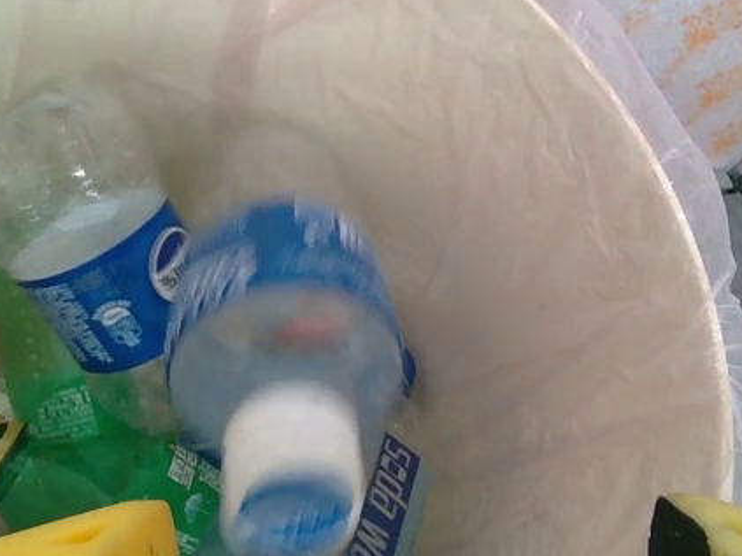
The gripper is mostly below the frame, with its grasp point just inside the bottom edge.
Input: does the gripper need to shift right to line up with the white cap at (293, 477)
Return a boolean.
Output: false
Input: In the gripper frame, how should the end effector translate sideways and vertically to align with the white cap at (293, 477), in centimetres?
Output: The gripper should go 2.7cm to the left and 4.1cm down.
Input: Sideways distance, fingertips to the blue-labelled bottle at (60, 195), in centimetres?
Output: Should be 11.4cm to the left.
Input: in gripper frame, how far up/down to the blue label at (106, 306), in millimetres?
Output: Go 33mm down.
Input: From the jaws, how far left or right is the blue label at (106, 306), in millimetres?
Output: Just about 98mm to the left.
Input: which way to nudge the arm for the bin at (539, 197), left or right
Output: Right, that's it.
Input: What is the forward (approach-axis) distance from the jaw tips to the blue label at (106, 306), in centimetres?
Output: 12.5cm in the pointing direction.
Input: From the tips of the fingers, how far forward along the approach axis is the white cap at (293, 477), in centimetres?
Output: The white cap at (293, 477) is 5.6cm ahead.
